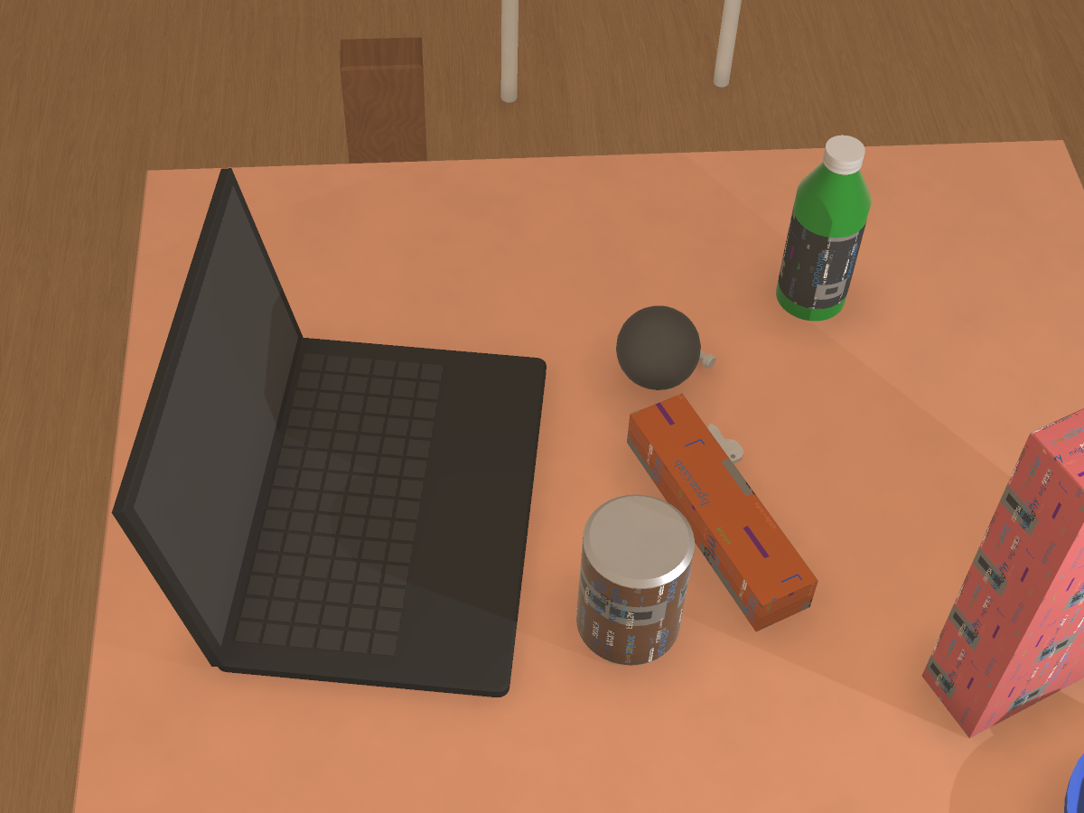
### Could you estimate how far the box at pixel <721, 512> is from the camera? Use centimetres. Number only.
113.0

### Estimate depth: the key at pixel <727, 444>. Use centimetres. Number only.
121.1

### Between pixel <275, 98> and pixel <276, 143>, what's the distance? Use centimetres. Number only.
11.4

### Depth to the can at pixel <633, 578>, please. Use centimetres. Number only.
100.8

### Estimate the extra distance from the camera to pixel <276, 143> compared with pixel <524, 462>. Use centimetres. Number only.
146.1

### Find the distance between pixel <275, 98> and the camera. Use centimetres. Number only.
271.6

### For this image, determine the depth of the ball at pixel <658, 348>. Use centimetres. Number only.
119.8

